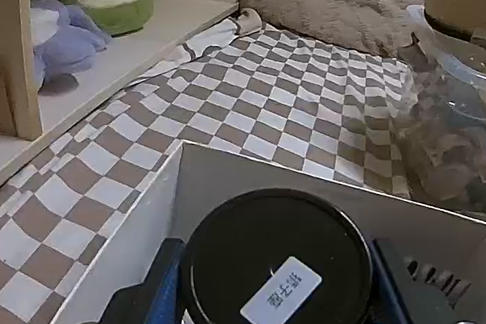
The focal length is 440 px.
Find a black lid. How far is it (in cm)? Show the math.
Pixel: (251, 235)
Edges: (181, 280), (371, 280)
Apparent size = 371 - 181 = 190 px
Physical size ~ 4.7 cm
Distance from the camera = focal length * physical size / apparent size = 440 * 4.7 / 190 = 10.9 cm
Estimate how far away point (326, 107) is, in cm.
70.5
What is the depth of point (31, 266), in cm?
32.0
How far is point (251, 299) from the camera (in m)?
0.101
